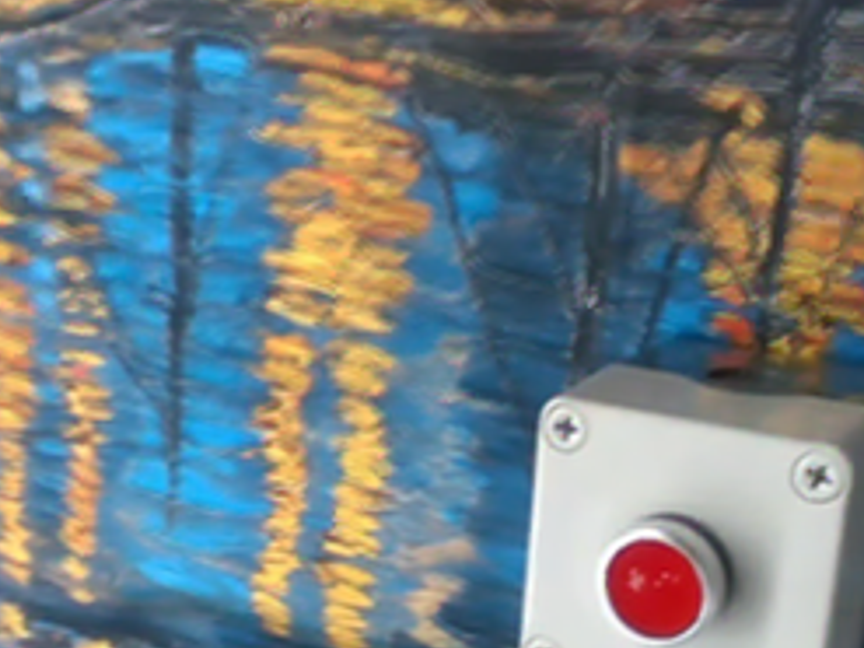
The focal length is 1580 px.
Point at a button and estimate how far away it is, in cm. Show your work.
Location: (662, 558)
Edges: (603, 581), (725, 581)
Size in pixels = 725 - 603 = 122 px
Real size ≈ 2.8 cm
Distance = focal length * real size / size in pixels = 1580 * 2.8 / 122 = 36.3 cm
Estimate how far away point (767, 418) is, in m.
0.37
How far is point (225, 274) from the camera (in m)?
0.52
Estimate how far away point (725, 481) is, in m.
0.36
